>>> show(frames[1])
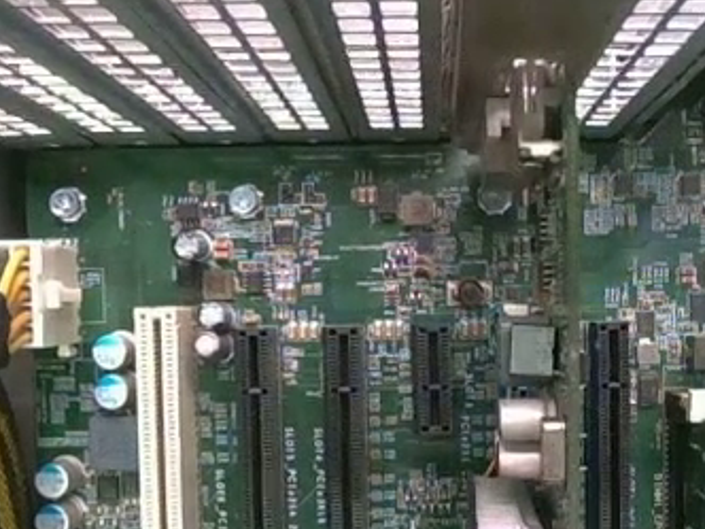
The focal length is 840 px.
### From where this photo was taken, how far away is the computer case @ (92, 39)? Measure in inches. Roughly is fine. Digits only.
5

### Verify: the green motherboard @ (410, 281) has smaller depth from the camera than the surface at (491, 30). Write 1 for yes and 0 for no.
0

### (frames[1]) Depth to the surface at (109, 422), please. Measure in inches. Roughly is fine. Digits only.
8

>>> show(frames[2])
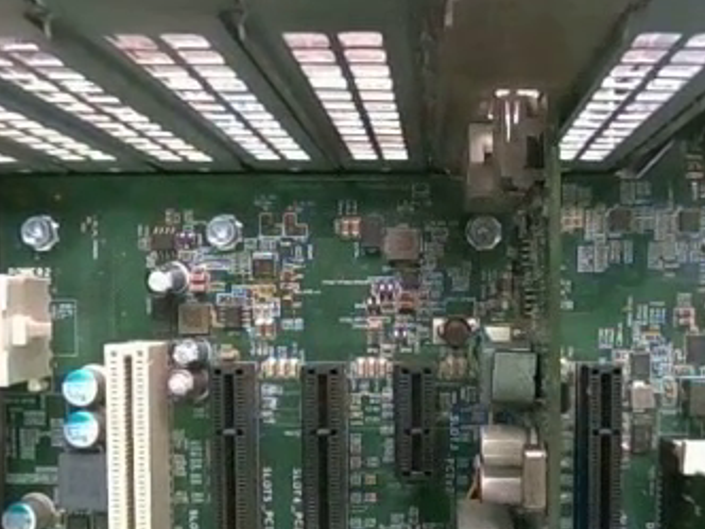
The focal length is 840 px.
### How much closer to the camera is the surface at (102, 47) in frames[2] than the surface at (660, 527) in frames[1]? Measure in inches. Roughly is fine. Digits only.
3

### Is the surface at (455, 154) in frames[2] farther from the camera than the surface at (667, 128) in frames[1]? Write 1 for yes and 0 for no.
0

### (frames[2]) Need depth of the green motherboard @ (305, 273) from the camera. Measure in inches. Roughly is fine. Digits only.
8

